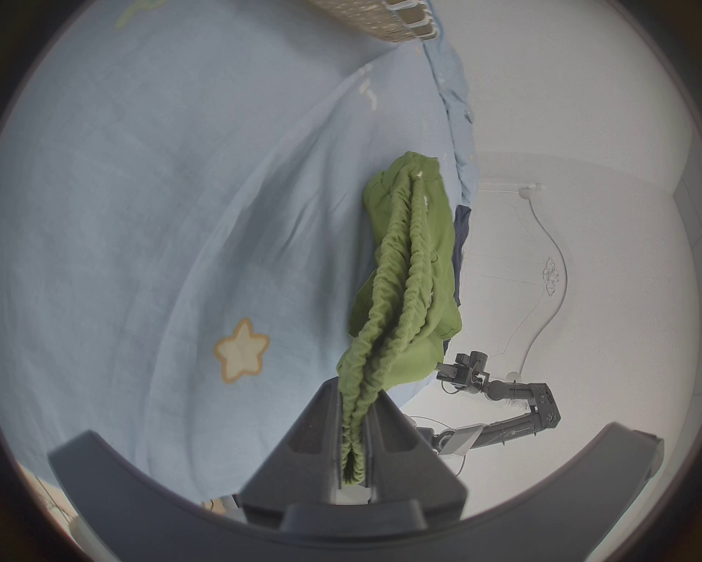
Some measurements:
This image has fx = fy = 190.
Out of the spot at pixel x=342, y=228 and the spot at pixel x=490, y=301, the one further from the camera is the spot at pixel x=490, y=301.
The actual distance between the spot at pixel x=266, y=265 and the spot at pixel x=354, y=189 is close to 10.2 cm.
The spot at pixel x=202, y=296 and the spot at pixel x=354, y=189 differ in depth, and the closer of them is the spot at pixel x=202, y=296.
